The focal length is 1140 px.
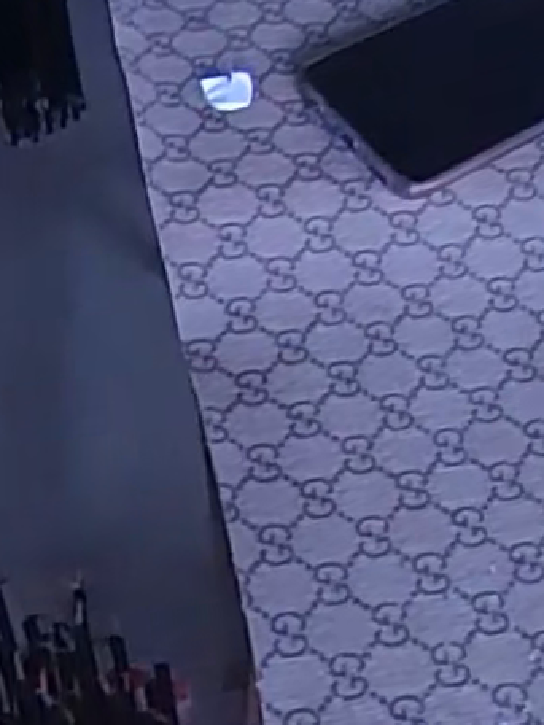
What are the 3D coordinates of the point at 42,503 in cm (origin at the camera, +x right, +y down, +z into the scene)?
(-21.4, 13.1, 106.8)

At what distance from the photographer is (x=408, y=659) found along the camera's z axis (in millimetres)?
342

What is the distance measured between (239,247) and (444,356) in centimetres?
8.1

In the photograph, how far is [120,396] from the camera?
1.11m

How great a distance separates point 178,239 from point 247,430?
7.3 centimetres

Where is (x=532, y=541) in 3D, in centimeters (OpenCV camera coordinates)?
(8.2, 5.7, 36.0)

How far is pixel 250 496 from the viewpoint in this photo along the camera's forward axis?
35.9 centimetres

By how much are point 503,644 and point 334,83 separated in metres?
0.21

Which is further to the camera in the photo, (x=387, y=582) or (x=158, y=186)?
(x=158, y=186)

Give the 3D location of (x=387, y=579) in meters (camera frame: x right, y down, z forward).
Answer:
(0.036, 0.067, 0.353)

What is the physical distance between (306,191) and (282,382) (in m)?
0.07

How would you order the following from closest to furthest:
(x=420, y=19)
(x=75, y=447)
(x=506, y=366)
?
(x=506, y=366) → (x=420, y=19) → (x=75, y=447)

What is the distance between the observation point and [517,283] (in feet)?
1.31

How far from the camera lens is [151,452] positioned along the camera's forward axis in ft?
3.49

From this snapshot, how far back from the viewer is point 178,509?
103.5cm

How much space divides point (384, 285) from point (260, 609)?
12.4 cm

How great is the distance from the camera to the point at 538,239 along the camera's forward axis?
0.40 m

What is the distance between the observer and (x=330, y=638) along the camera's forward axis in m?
0.34

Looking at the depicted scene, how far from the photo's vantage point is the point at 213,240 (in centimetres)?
39.6

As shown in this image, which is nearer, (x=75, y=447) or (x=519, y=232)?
(x=519, y=232)

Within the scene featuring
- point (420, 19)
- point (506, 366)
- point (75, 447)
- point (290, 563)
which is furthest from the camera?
point (75, 447)

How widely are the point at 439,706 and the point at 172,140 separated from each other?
21.5 centimetres
